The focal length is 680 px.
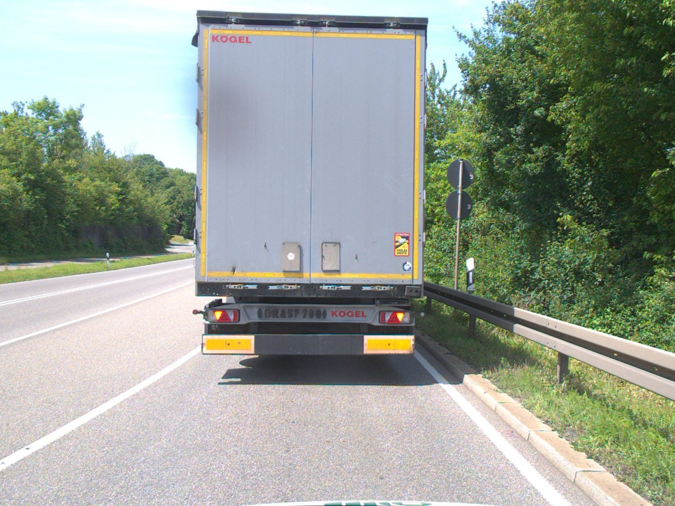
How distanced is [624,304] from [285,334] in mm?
6014

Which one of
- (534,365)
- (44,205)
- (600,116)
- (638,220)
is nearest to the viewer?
(534,365)

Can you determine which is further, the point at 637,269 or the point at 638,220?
the point at 638,220

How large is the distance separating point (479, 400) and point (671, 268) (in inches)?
192

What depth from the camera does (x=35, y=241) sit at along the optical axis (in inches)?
2099

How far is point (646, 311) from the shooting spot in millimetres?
9992

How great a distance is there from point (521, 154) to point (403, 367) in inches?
306

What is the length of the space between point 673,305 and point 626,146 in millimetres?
4713

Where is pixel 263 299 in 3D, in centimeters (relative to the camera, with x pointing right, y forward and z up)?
(-88, 818, -53)

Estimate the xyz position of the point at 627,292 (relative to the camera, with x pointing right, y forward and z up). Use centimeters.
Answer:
(489, 1143, -63)

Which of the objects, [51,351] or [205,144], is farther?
[51,351]

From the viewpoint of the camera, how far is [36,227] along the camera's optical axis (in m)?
56.8

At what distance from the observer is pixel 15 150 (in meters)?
51.6

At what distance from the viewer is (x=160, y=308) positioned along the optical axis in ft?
54.5

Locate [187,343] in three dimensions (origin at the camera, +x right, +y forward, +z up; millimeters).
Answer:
(-2388, 10870, -1371)

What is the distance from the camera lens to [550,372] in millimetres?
7081

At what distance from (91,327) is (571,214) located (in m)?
9.93

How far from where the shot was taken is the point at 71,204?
6096cm

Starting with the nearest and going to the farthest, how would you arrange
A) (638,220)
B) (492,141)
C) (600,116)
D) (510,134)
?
(600,116) → (638,220) → (510,134) → (492,141)

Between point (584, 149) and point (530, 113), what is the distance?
2.01 m

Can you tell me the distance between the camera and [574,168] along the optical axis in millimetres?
13967

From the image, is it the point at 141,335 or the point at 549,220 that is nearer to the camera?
the point at 141,335

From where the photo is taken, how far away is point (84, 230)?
216ft
